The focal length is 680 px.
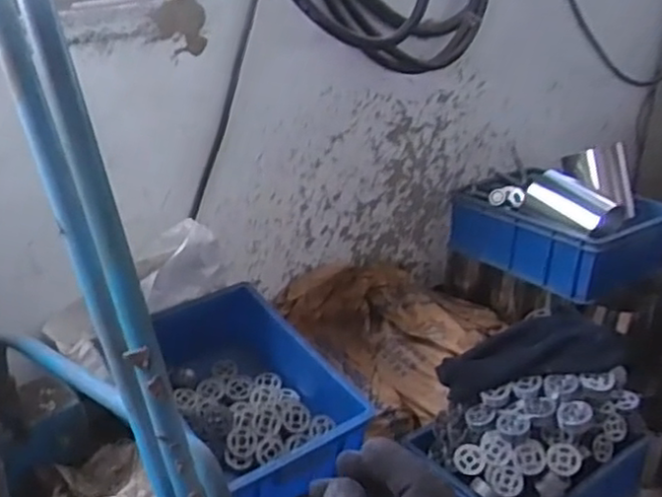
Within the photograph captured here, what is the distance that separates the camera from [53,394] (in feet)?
3.23

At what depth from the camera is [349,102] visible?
1.54 meters

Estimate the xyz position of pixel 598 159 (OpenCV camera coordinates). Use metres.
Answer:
(0.589, -0.193, 1.641)

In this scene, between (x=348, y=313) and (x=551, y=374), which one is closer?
(x=551, y=374)

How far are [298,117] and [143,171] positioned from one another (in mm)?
385

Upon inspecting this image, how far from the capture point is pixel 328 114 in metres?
1.51

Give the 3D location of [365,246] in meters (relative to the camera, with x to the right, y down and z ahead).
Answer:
(0.081, -0.003, 1.723)

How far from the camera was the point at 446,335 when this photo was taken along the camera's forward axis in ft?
5.09

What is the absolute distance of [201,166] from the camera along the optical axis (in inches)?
51.16

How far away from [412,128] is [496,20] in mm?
357

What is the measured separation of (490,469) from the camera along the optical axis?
1198mm

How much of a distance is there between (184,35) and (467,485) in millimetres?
931

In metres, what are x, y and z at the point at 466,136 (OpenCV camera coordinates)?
(0.348, -0.289, 1.894)

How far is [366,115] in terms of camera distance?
1.59 metres

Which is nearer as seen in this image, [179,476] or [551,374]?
[179,476]

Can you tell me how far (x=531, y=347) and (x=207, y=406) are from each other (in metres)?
0.58

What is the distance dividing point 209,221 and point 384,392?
52.2 centimetres

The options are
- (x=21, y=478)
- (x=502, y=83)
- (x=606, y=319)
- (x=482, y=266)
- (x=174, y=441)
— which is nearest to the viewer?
(x=174, y=441)

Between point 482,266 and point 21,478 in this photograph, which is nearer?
point 21,478

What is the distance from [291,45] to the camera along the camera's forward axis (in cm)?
136.4

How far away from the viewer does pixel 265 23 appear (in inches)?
50.76

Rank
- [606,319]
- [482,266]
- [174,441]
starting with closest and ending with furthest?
[174,441]
[606,319]
[482,266]

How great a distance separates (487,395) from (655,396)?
0.49m
